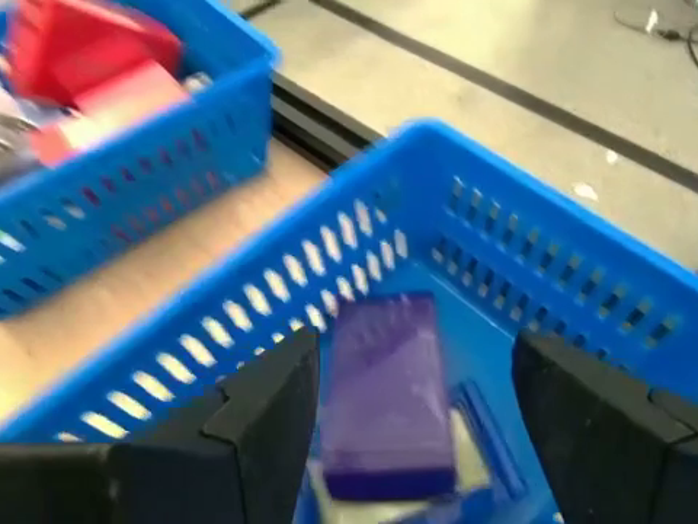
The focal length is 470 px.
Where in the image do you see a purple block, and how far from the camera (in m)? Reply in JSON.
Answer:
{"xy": [386, 393], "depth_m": 0.128}

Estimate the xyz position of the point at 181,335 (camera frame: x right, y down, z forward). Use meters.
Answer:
(-0.044, 0.019, 0.125)

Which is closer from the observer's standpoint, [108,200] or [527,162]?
[108,200]

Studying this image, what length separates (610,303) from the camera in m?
0.128

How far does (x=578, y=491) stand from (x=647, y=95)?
178.1cm

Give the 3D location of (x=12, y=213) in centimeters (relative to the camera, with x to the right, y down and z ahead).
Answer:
(-10.3, -1.5, 14.7)

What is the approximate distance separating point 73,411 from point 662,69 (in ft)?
6.412

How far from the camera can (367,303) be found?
0.489ft

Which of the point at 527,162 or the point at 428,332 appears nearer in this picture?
the point at 428,332

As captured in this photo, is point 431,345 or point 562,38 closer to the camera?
point 431,345

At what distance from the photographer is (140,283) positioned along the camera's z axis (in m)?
0.190

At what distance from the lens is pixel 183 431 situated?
0.061 metres

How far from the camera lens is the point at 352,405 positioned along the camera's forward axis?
0.127 m

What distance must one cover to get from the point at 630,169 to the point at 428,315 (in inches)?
56.33

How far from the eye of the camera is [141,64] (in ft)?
0.694

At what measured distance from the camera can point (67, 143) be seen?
0.166m

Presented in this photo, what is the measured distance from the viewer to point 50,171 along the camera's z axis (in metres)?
0.146

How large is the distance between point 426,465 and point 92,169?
13.5 centimetres
